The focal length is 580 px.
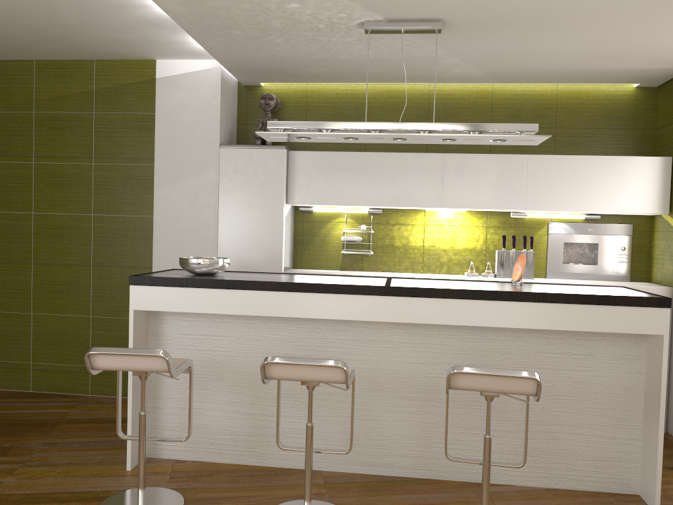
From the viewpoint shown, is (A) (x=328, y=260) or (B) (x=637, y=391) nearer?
(B) (x=637, y=391)

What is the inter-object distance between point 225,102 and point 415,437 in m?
3.00

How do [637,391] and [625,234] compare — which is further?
[625,234]

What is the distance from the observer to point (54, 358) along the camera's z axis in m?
4.85

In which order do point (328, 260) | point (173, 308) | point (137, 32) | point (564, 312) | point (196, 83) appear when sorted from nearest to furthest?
point (564, 312), point (173, 308), point (137, 32), point (196, 83), point (328, 260)

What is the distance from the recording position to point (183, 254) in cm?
470

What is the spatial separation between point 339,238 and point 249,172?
0.97 meters

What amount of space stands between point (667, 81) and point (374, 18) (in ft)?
8.65

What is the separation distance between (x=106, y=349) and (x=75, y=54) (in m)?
2.93

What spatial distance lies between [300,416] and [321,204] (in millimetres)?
1836

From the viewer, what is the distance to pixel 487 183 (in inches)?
179

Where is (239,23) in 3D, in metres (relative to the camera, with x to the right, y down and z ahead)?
(-0.59, -1.39, 3.54)

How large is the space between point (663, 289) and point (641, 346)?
1.31 m

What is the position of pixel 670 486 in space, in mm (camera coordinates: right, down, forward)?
(1940, 1363, 3390)

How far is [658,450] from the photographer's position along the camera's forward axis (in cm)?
306

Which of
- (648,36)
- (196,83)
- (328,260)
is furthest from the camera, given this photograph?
(328,260)

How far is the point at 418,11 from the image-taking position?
10.7 feet

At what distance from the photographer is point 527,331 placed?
130 inches

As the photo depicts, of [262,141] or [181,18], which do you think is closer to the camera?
[181,18]

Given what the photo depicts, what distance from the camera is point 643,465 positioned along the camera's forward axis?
323 cm

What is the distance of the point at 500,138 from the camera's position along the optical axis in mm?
3338

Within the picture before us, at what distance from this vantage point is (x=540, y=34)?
3567 mm

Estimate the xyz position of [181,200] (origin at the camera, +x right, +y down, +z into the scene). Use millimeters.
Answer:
(-1251, -415, 4689)
